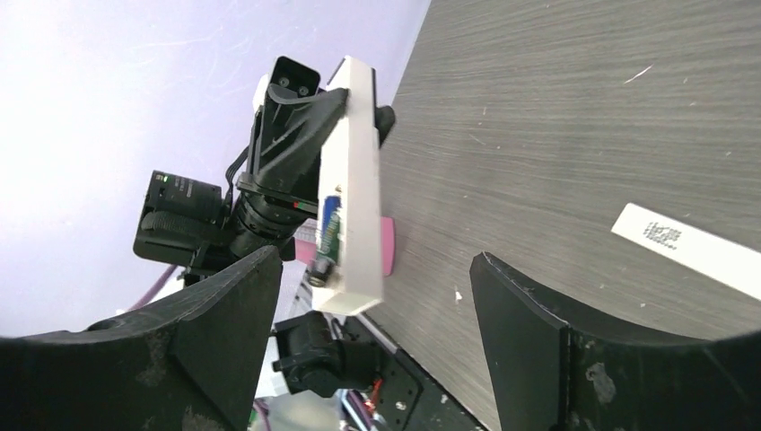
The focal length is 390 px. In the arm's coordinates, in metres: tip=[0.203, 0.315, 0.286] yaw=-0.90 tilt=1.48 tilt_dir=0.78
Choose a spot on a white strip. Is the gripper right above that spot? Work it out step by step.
White strip: at (714, 256)
Going straight down, the gripper lands at: (660, 352)
Error right in the picture ≈ 0.057 m
Error up in the picture ≈ 0.058 m
Picture right, in the arm's axes = (cos(yaw), sin(yaw)) = (cos(-0.90), sin(-0.90)) = (0.622, -0.783)
Picture up, in the arm's axes = (-sin(yaw), cos(yaw)) = (0.783, 0.622)
Move = error right × picture right + error up × picture up = 0.057 × (0.622, -0.783) + 0.058 × (0.783, 0.622) = (0.081, -0.009) m
New position = tip + move = (0.203, 0.315) + (0.081, -0.009) = (0.284, 0.306) m
Distance to move = √(0.081² + (-0.009)²) = 0.081 m
Lined up (within 0.02 m)? 0.081 ≥ 0.02, so no
